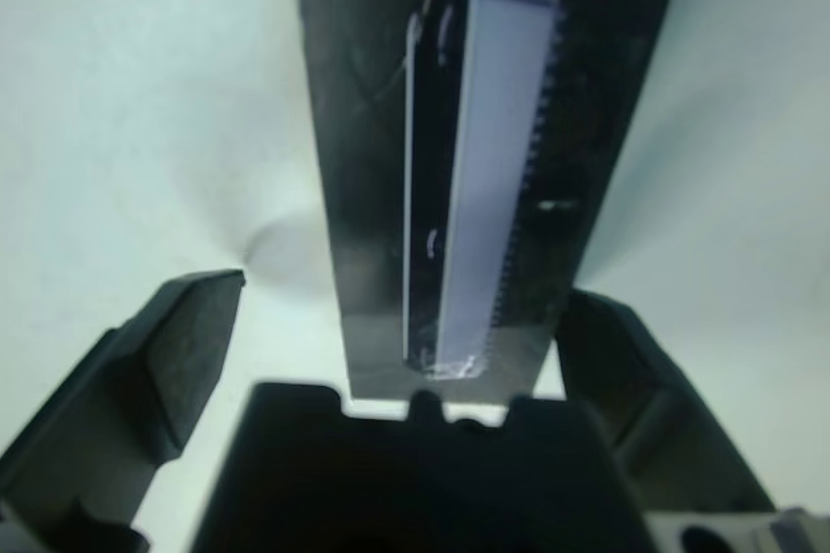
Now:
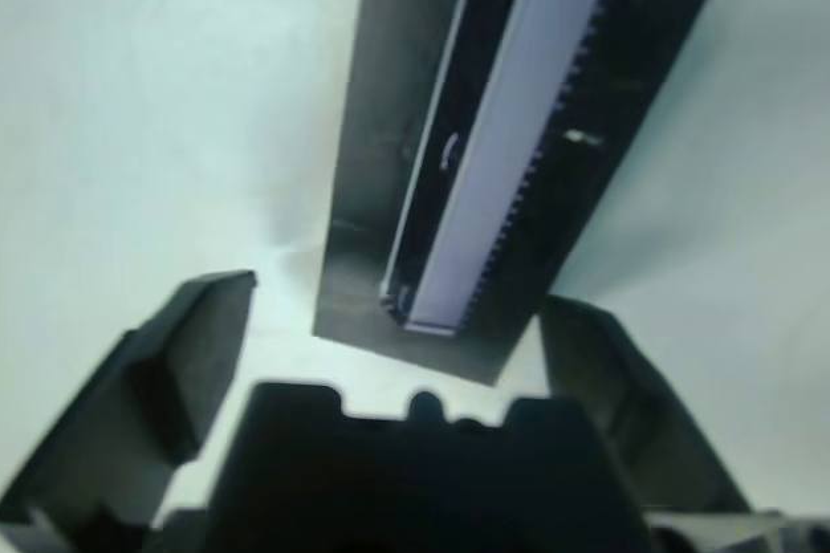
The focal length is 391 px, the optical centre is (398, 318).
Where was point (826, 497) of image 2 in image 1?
out of view
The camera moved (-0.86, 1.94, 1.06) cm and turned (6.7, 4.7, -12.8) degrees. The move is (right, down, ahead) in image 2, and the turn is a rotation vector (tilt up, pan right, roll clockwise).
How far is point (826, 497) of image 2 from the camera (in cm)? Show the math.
Same point in image 1: out of view, so can't triangulate
Estimated depth ≈ 16.6 cm
